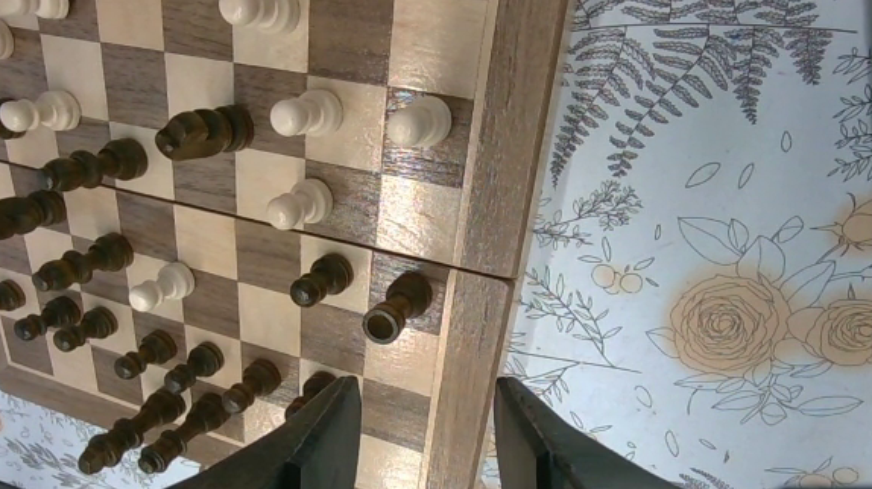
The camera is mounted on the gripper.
in this photo, which way does the pale chessmen at <307, 204> have to slide to end up at the board at <145, 50>: right or left? -> Left
From the board at <145, 50>, which vertical direction in the image leads to the pale chessmen at <307, 204>? Say up or down. -> Down
